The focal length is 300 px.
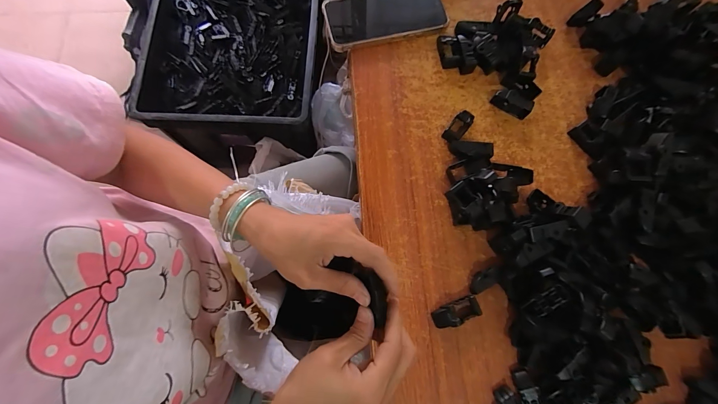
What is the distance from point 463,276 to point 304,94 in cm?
56.7

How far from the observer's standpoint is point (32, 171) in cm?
19.0

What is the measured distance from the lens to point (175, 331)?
26.1 centimetres

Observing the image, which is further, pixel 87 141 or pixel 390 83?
pixel 390 83

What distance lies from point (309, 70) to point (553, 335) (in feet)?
2.297

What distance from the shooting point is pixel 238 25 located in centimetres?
81.2

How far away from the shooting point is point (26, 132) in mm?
202

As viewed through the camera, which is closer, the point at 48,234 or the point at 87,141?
the point at 48,234

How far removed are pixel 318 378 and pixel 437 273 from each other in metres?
0.179

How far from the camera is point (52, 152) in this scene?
218 mm

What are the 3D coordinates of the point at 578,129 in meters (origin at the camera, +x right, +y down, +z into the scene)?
(0.278, -0.092, 0.385)

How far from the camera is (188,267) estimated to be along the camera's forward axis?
29.3cm

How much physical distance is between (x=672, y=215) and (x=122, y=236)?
0.522 metres

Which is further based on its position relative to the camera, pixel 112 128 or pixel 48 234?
pixel 112 128

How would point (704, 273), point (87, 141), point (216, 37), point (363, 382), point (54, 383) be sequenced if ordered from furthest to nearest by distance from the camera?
1. point (216, 37)
2. point (704, 273)
3. point (87, 141)
4. point (363, 382)
5. point (54, 383)

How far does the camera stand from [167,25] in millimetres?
799

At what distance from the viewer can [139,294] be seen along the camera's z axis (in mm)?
222

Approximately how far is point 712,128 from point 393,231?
1.370 ft

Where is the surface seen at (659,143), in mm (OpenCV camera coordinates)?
(335, -66, 339)

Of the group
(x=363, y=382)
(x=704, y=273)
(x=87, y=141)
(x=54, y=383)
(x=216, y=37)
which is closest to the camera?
(x=54, y=383)

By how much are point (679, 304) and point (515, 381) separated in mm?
196

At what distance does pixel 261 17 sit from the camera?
0.833 meters

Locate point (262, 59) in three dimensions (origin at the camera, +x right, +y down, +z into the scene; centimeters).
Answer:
(-25.5, -37.7, 80.3)
